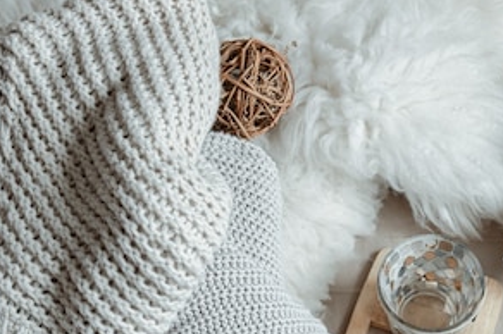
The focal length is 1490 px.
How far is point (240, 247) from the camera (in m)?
0.97
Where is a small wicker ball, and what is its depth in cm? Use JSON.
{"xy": [252, 88], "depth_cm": 99.0}
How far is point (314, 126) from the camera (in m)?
1.04
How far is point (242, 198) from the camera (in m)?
0.99
